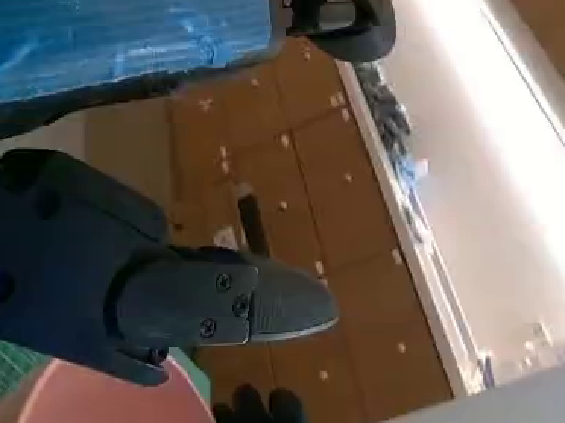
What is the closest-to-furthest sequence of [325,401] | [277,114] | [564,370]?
[564,370], [325,401], [277,114]

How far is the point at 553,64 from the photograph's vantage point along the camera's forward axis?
1.966 m

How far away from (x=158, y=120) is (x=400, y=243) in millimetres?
1323

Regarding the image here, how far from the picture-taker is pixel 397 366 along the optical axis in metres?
1.743

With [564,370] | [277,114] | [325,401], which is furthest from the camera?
[277,114]

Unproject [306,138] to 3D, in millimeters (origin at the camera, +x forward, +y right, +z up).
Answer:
(2288, 91, 283)

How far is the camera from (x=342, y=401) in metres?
1.758

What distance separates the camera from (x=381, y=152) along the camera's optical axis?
218.4cm

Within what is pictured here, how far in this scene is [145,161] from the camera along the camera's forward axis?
2348 millimetres

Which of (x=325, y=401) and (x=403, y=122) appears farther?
(x=403, y=122)

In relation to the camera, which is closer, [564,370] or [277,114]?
[564,370]

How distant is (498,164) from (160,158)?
1363 millimetres

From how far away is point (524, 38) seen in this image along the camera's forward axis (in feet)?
7.004

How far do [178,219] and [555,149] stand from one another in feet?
4.733

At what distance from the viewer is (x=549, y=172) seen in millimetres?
2143

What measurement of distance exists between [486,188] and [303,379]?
993 mm

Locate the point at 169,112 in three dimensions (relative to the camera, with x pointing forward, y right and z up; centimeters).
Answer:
(270.8, -51.8, 45.4)

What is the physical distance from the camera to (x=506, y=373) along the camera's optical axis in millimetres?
1861

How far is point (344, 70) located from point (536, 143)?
798 millimetres

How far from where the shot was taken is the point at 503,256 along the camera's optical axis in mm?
2053

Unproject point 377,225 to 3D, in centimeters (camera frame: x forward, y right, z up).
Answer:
(199.6, 31.6, -4.3)

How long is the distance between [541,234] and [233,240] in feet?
3.445
